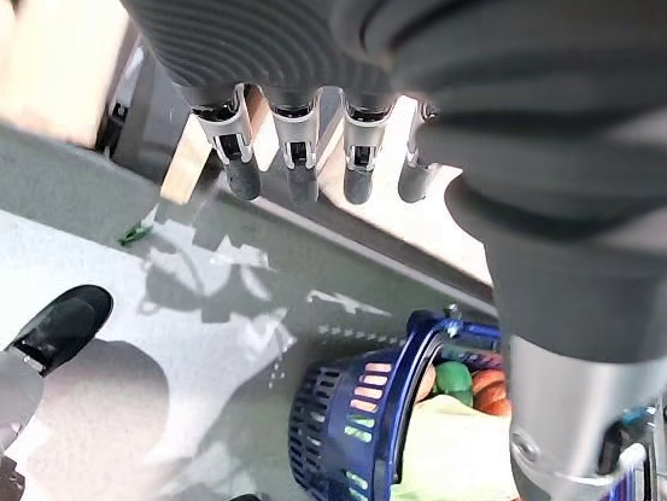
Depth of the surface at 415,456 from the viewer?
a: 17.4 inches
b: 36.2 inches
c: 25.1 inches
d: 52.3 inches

a

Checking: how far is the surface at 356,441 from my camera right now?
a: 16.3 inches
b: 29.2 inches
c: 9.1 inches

a

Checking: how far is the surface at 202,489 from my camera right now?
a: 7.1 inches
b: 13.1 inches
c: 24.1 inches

c

